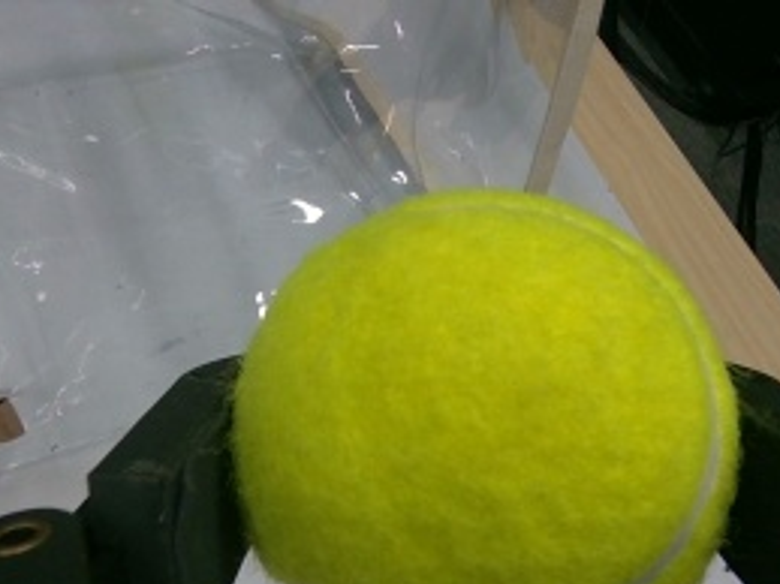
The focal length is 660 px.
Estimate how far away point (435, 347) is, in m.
0.07
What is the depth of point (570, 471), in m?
0.07
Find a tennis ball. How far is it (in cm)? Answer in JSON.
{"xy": [489, 444], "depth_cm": 6.8}
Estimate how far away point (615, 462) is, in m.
0.07
